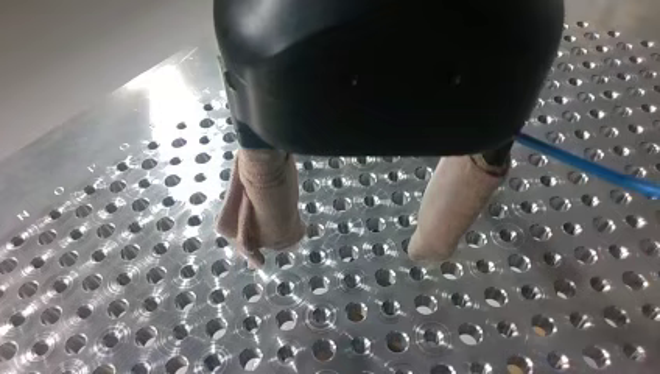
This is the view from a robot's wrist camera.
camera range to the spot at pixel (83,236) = 227 mm
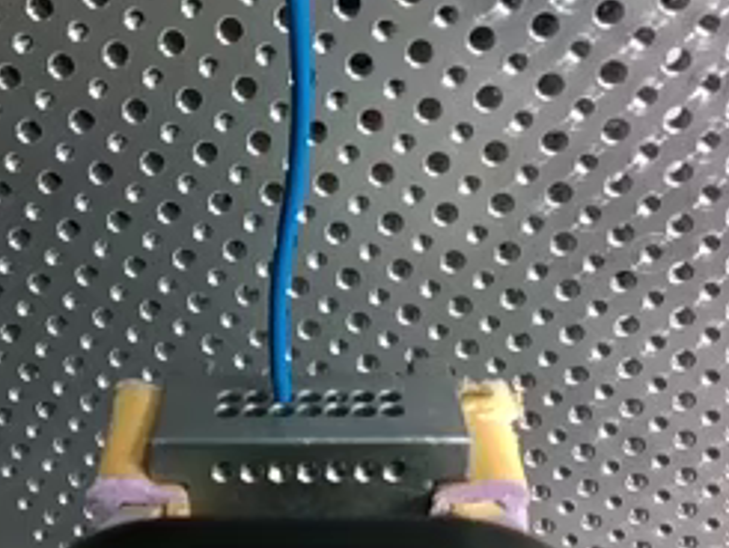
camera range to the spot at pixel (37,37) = 297 mm
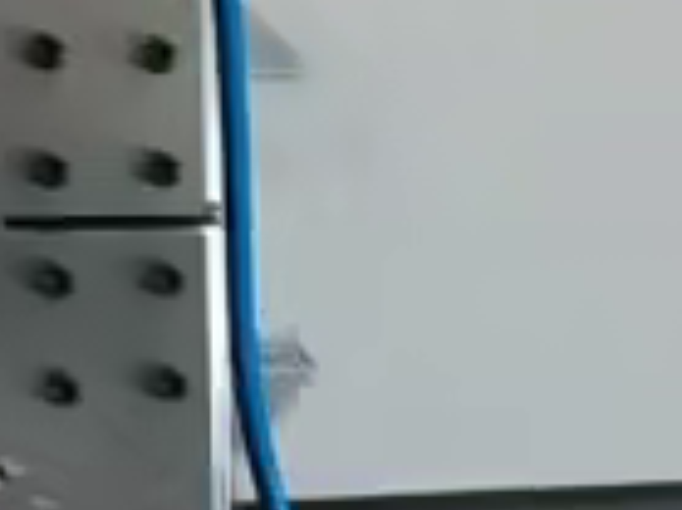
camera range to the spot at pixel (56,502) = 409 mm
